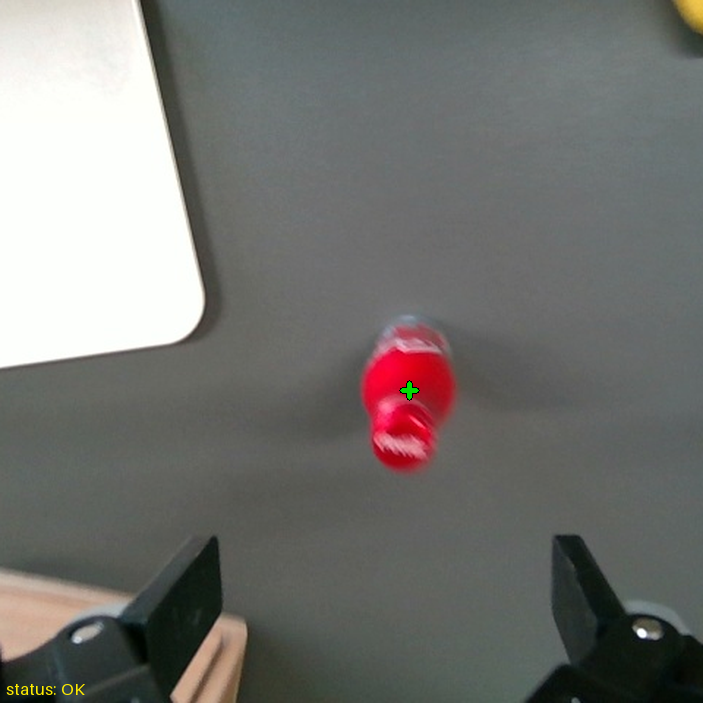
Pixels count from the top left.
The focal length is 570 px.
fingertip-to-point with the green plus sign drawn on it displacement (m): right by 0.01; up by 0.02; forward by 0.12
